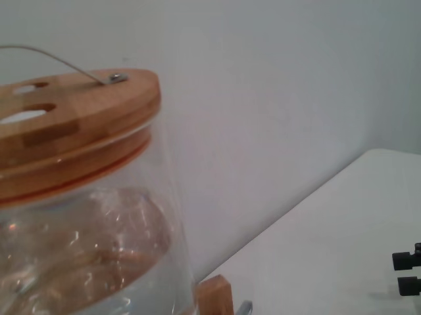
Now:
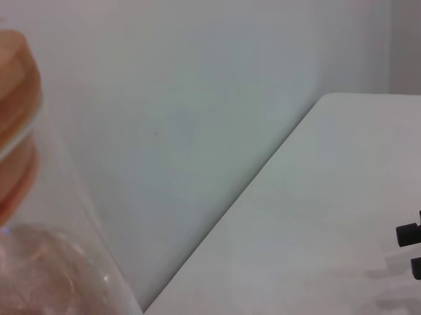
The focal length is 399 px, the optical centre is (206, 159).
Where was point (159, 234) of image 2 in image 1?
[204, 236]
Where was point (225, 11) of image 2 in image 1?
[283, 69]
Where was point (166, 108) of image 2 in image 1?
[224, 137]
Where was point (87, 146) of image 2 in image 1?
[163, 154]
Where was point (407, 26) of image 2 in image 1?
out of view
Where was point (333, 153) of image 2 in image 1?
[366, 199]
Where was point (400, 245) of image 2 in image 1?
[395, 268]
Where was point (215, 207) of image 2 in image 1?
[253, 227]
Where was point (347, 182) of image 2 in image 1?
[373, 224]
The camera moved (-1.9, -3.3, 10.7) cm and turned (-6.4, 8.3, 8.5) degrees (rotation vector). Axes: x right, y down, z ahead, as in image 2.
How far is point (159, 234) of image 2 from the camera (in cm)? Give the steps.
In image 1: (204, 236)
Lens distortion: small
Corrected for the turn = (204, 236) rotated by (6.4, -8.3, -8.5) degrees = (154, 195)
Shift in y = 195 - 234 = -39 px
Pixels from centre = 195 - 159 = 36 px
Depth = (focal length × move down - pixels from centre × move ahead) / shift = (399 × (-3.3) - 36 × 10.7) / (-39) = (-1316.7 - 385.2) / (-39) = -1701.9 / (-39) = 43.6 cm
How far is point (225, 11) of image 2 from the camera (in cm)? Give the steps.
In image 1: (283, 69)
Lens distortion: small
Corrected for the turn = (283, 69) rotated by (6.4, -8.3, -8.5) degrees = (208, 16)
Shift in x = 208 - 225 = -17 px
Pixels from centre = 208 - 206 = 2 px
Depth = (focal length × move right - pixels from centre × move ahead) / shift = (399 × (-1.9) - 2 × 10.7) / (-17) = (-758.1 - 21.4) / (-17) = -779.5 / (-17) = 45.9 cm
